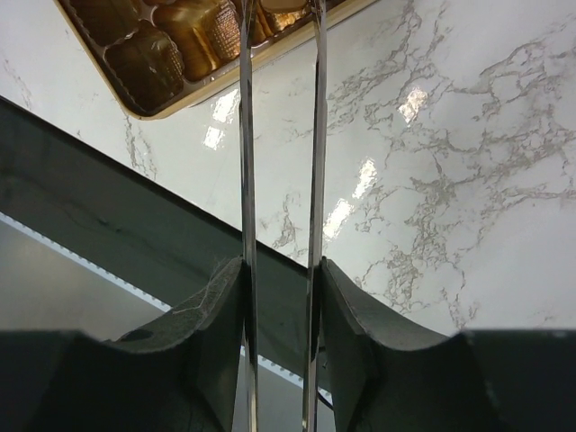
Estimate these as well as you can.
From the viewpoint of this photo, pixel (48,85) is 28.4 centimeters away.
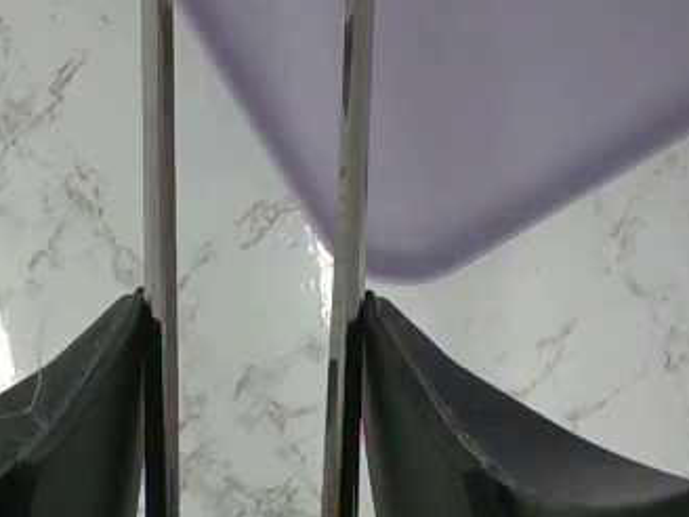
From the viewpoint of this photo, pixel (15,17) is 25.9 centimeters away.
